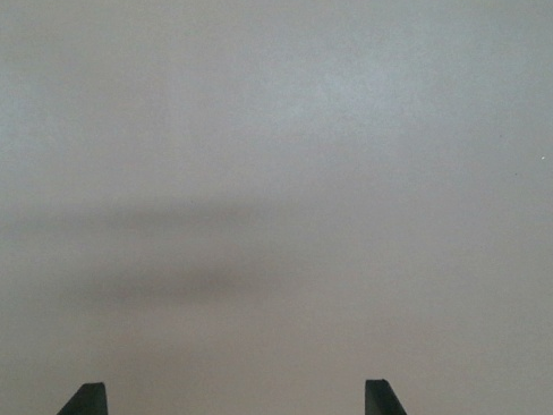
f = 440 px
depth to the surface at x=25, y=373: 0.65 m
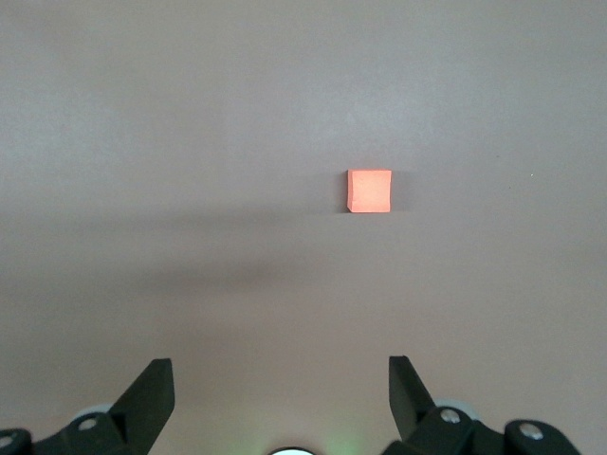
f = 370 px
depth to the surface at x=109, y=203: 0.62 m
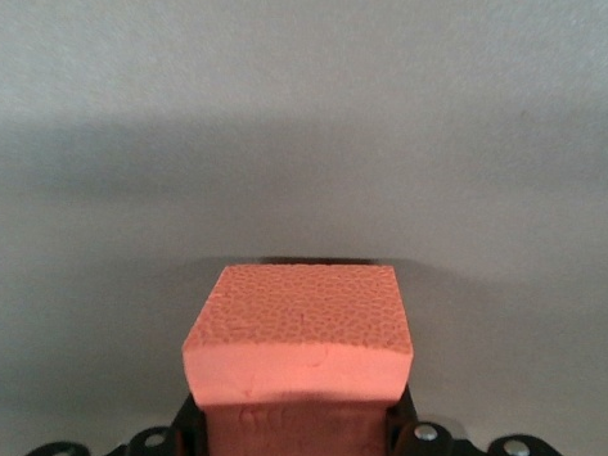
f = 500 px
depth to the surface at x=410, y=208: 0.16 m
